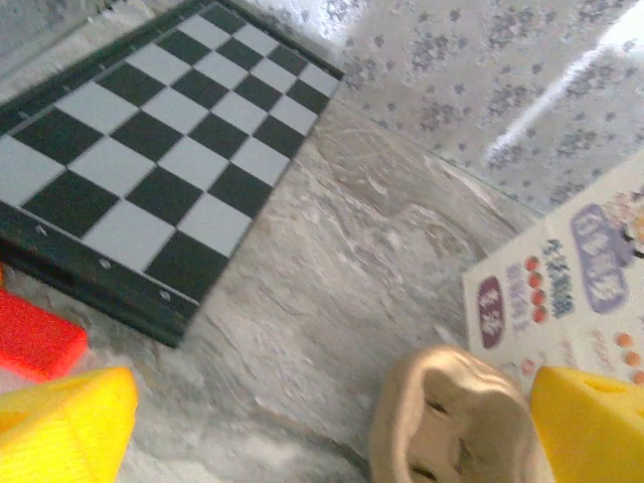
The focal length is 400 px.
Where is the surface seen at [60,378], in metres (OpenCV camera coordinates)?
(-0.056, 0.029, 0.083)

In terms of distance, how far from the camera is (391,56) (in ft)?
1.562

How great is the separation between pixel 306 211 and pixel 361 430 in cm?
19.7

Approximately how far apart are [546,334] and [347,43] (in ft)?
1.258

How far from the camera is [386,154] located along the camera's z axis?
0.489 metres

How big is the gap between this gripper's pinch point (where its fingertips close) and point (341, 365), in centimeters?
22.8

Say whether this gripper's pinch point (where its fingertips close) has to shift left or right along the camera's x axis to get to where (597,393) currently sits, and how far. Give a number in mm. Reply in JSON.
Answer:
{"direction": "right", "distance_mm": 50}

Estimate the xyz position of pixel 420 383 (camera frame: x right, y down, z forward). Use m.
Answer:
(0.059, 0.089, 0.248)

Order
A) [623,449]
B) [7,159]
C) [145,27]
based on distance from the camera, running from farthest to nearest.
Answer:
[145,27]
[7,159]
[623,449]

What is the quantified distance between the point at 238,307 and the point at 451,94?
0.379m

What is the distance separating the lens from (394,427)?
23.0cm

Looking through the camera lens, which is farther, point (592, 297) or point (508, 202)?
point (508, 202)

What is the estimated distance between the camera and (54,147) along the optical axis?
0.260 metres

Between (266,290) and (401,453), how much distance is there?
0.155 m

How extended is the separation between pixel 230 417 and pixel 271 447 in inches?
1.31

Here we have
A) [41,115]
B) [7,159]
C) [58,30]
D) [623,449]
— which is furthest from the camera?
[58,30]

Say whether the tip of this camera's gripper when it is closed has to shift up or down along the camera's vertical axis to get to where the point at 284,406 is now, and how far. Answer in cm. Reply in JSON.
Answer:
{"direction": "down", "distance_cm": 8.0}

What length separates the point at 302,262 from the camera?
34.9 cm

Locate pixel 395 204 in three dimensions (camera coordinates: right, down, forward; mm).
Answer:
(78, -42, 445)

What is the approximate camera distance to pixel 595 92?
46.0 centimetres

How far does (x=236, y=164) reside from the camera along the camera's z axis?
0.320 metres

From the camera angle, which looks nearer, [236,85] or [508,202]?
[236,85]

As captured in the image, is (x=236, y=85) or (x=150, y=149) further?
(x=236, y=85)

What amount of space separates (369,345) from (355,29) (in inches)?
14.15

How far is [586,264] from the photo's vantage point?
285mm

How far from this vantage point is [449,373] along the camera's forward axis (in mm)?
269

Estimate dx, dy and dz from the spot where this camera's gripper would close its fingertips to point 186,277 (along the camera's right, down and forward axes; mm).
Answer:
(-91, -13, 160)
